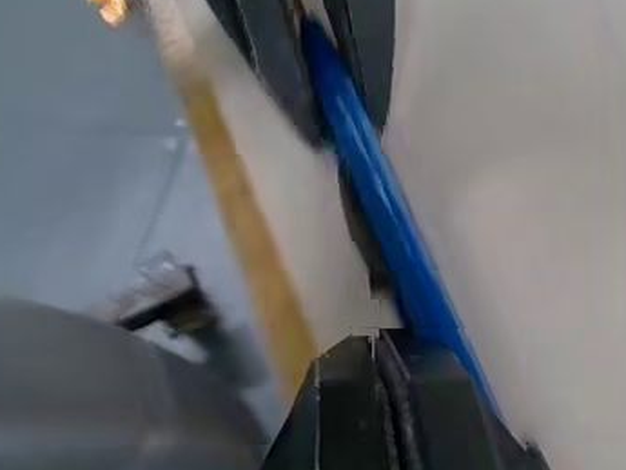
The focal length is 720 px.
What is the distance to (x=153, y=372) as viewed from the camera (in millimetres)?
387

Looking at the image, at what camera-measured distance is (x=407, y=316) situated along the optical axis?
0.097m

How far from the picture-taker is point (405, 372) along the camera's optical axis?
0.251ft

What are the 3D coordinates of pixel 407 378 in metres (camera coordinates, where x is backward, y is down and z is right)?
(-0.075, 0.015, 0.010)

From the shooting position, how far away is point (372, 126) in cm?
10.4

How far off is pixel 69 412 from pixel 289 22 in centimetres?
27.8

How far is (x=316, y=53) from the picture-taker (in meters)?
0.106

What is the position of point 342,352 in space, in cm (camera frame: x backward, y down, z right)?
(-8.3, 1.4, 0.3)

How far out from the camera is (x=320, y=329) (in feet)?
0.347

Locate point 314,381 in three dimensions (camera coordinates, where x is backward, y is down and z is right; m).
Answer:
(-0.075, 0.015, 0.000)

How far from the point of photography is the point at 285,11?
10.2cm

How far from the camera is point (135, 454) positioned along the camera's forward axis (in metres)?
0.369

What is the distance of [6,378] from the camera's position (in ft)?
1.017
